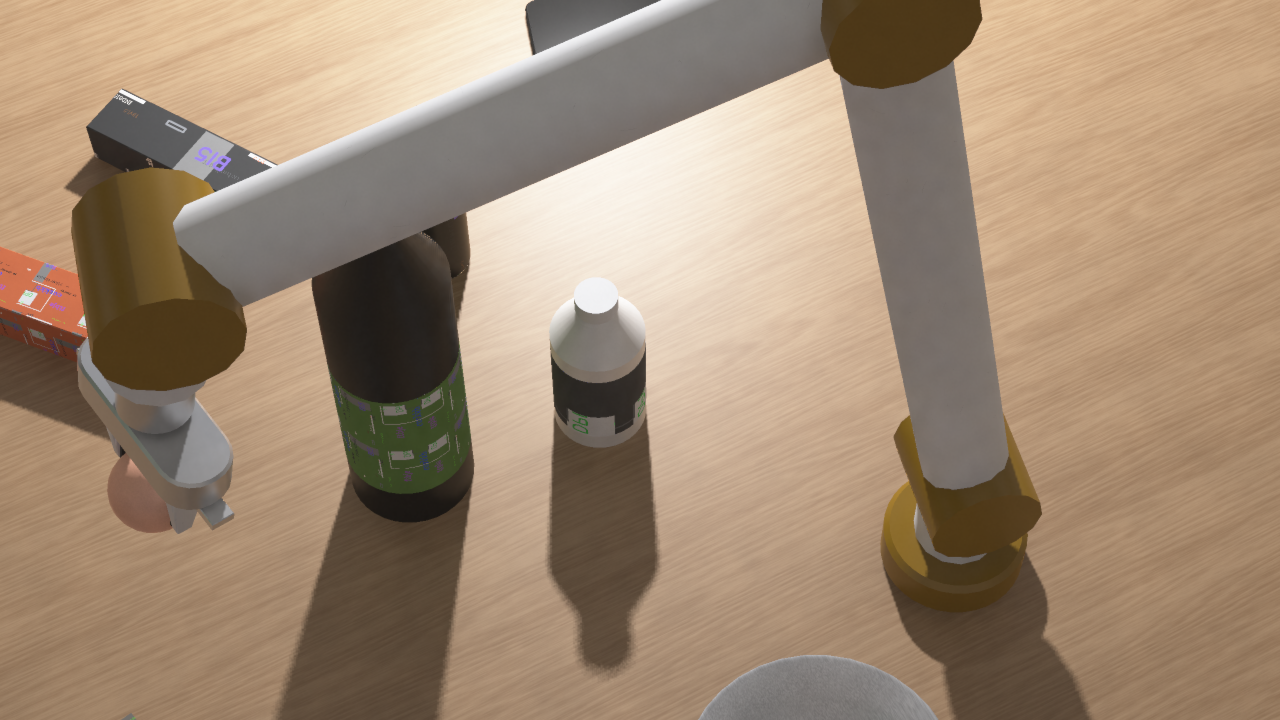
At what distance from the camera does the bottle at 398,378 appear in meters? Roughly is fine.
1.5 meters

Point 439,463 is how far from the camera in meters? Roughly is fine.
1.6 meters

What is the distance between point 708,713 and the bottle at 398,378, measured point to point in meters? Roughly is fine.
0.3 meters

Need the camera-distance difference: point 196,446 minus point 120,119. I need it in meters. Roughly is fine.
-0.6 meters

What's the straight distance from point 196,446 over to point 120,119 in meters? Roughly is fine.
0.6 meters

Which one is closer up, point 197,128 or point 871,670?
Point 871,670

